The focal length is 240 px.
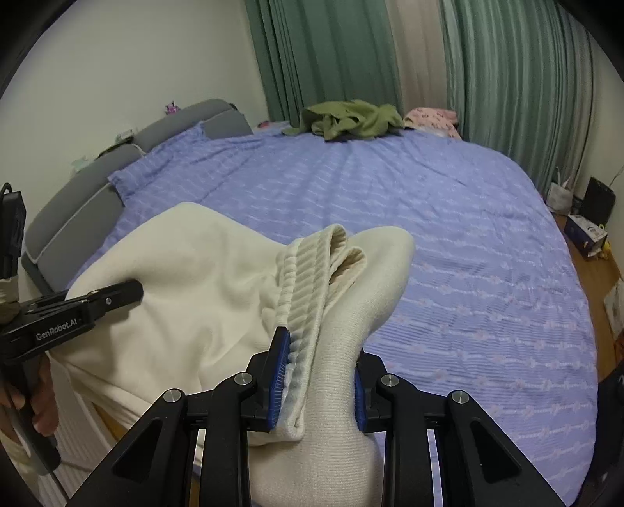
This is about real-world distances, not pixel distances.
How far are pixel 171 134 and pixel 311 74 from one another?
1476mm

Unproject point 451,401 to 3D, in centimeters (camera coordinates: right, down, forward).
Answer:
(4.5, 4.5, 6.1)

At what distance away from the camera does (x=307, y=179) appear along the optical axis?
2.765ft

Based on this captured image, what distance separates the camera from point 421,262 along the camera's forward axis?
20.32 inches

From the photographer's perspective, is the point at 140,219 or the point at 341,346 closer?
the point at 341,346

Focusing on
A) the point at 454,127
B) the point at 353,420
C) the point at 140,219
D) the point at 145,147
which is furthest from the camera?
the point at 454,127

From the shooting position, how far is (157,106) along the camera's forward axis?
118.4 cm

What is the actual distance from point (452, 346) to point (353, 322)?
36.7cm

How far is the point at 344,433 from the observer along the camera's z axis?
7.0 centimetres

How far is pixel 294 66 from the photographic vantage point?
1.683 m

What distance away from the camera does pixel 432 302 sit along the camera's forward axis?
0.443m

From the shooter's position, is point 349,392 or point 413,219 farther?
point 413,219

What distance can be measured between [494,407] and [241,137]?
1666 millimetres

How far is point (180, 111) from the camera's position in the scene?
1230mm

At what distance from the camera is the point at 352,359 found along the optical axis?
0.094m

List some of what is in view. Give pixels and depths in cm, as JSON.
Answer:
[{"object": "ribbed waistband", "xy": [308, 289], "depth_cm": 13.2}]

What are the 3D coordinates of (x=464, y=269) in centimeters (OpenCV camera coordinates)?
(34.6, 0.6, 48.3)

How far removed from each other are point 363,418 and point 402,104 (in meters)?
2.341
